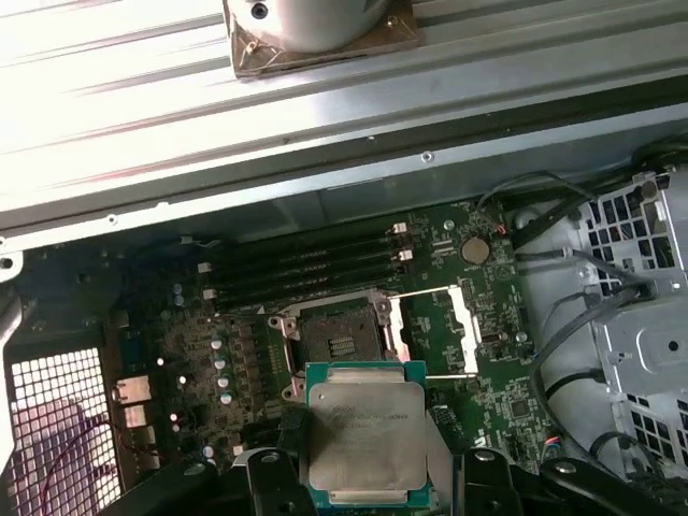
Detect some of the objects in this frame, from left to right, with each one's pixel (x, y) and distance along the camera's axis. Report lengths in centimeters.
black cable: [44, 493]; 22.5 cm
green motherboard: [227, 332]; 32.6 cm
metal CPU socket: [353, 334]; 32.0 cm
black cable: [538, 227]; 33.5 cm
black cable: [574, 187]; 30.7 cm
black cable: [596, 374]; 32.2 cm
black cable: [602, 440]; 30.2 cm
black cable: [610, 269]; 30.6 cm
black cable: [611, 177]; 31.6 cm
black cable: [660, 149]; 26.0 cm

